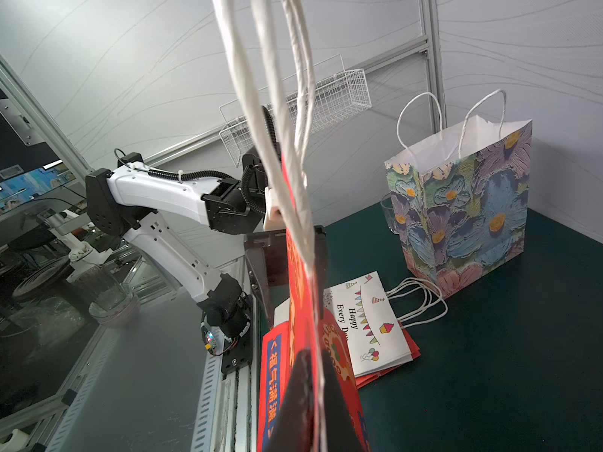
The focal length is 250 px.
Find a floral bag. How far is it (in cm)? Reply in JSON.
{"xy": [457, 177], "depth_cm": 41.0}
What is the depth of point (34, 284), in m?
1.461
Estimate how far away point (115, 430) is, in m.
0.535
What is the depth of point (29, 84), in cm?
60.9
